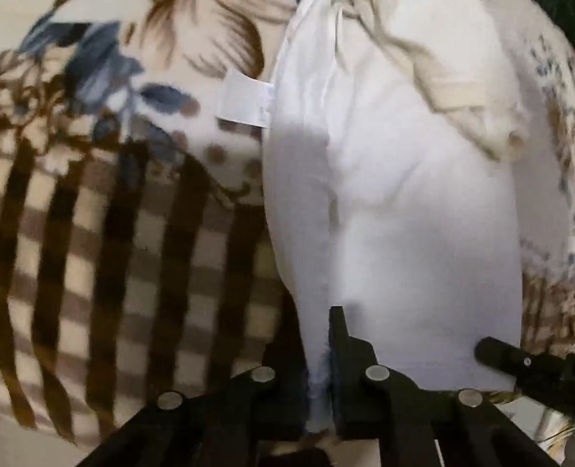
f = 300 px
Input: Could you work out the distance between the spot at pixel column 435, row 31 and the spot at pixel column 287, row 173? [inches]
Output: 7.7 in
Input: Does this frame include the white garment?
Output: Yes
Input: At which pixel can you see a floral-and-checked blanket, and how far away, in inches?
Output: column 68, row 207, 4.2 in
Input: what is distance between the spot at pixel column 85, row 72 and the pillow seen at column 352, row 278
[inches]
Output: Not in view
